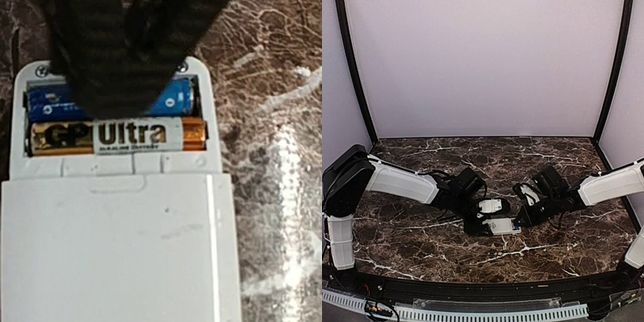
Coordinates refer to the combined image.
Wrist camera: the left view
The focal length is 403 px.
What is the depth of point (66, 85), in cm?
9.9
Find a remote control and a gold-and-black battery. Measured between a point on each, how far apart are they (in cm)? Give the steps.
Remote control: at (123, 310), depth ≈ 8.5 cm
Gold-and-black battery: at (116, 135), depth ≈ 9.6 cm
Gap across the image ≈ 4.0 cm
Depth gap = 9.6 − 8.5 = 1.1 cm
Distance = √(gap across the image² + depth gap²) = √(4.0² + 1.1²) = 4.1 cm
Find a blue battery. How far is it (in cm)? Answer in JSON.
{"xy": [180, 94], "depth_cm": 9.8}
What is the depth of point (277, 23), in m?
0.12
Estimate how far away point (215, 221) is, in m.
0.09
